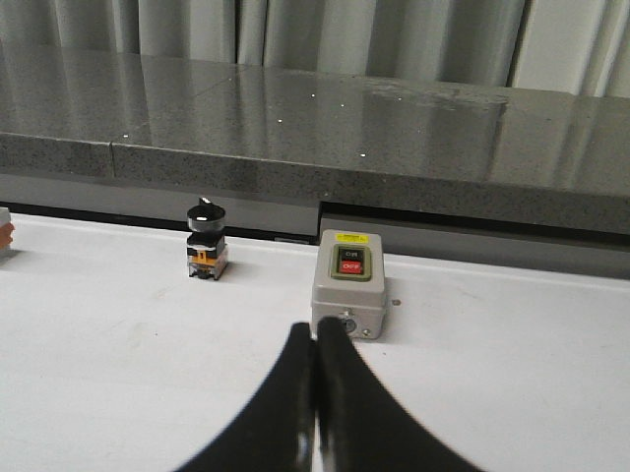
grip width for the black-knobbed switch - 3.4 cm
camera-to-black-knobbed switch distance - 44.3 cm
distance from camera to the grey box - 38.1 cm
max dimension of the black-knobbed switch - 7.7 cm
